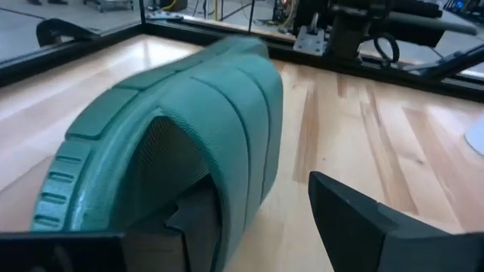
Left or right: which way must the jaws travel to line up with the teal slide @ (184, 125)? Left.
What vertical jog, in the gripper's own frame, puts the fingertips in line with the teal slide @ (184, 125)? Up by 1.3 inches.
